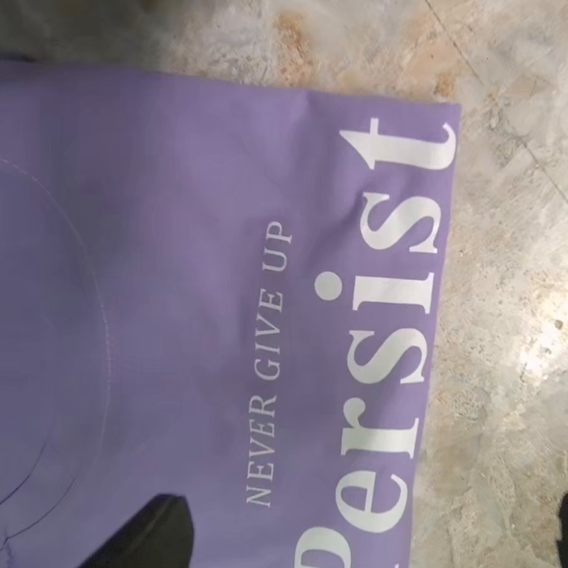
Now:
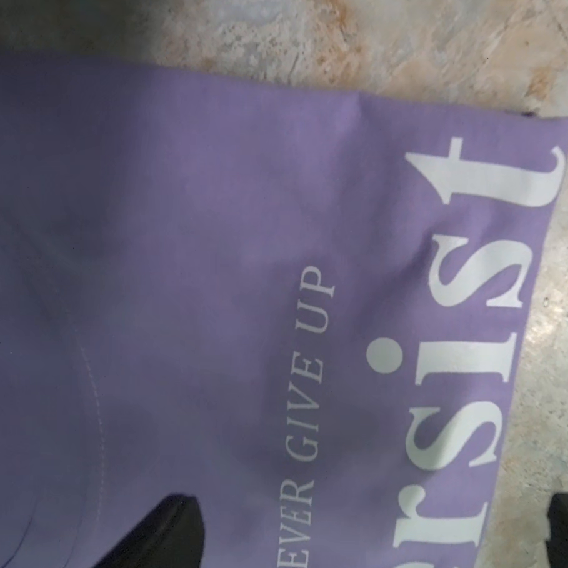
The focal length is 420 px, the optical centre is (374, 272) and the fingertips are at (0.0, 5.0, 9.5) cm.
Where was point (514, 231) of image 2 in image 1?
[424, 189]
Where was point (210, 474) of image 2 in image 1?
[193, 396]
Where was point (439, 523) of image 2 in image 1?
[378, 434]
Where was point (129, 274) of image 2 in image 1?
[137, 228]
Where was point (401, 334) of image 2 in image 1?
[340, 269]
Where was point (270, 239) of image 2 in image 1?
[242, 200]
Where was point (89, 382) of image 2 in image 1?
[102, 317]
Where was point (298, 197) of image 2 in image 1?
[264, 168]
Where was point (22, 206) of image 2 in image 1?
[61, 177]
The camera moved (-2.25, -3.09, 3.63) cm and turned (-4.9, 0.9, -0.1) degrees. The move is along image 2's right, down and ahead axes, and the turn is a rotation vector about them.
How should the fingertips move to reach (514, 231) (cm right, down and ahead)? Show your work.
In image 1: (424, 189)
Lens distortion: small
Corrected for the turn = (424, 189) rotated by (4.9, -0.9, 0.1) degrees = (418, 151)
Parallax in x = 418 − 514 = -96 px
Pixels from centre = 418 − 374 = 44 px
Depth = (focal length × move right − pixels from centre × move ahead) ÷ parallax = (420 × (-2.25) − 44 × 3.63) ÷ (-96) = (-945 − 159.72) ÷ (-96) = -1104.72 ÷ (-96) = 11.5 cm
Right of the camera = (x − centre x) × depth ÷ focal length = (514 − 374) × 11.5 ÷ 420 = 3.8 cm
Down from the camera = (y − centre y) × depth ÷ focal length = (231 − 272) × 11.5 ÷ 420 = -1.1 cm
Offset = (right, down, depth) − fingertips = (3.8, -1.1, 11.5) − (0.0, 5.0, 9.5) = (3.8, -6.1, 2.0) cm
Between the fingers? no
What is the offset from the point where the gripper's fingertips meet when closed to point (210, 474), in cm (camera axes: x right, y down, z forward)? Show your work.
In image 1: (193, 396)
Lens distortion: small
Corrected for the turn = (193, 396) rotated by (4.9, -0.9, 0.1) degrees = (189, 358)
Parallax in y = 358 − 474 = -116 px
Pixels from centre = 358 − 272 = 86 px
Depth = (focal length × move down − pixels from centre × move ahead) ÷ parallax = (420 × (-3.09) − 86 × 3.63) ÷ (-116) = (-1297.8 − 312.18) ÷ (-116) = -1609.98 ÷ (-116) = 13.9 cm
Right of the camera ≈ -5.4 cm
Down from the camera ≈ 6.3 cm
Offset = (right, down, depth) − fingertips = (-5.4, 6.3, 13.9) − (0.0, 5.0, 9.5) = (-5.4, 1.3, 4.4) cm
Between the fingers? no
